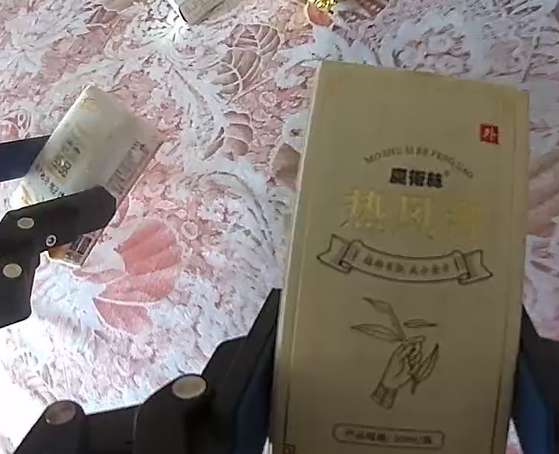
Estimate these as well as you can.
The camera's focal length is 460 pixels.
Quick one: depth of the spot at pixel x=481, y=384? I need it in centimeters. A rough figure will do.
9 cm.
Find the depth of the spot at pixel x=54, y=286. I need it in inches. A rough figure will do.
12 in.
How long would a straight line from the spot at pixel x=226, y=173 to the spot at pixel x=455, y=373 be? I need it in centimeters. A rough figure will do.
21 cm.
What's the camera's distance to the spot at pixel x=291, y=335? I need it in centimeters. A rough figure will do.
10 cm.
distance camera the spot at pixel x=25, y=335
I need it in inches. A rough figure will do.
12 in.
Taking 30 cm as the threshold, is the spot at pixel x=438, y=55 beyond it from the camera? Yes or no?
No.
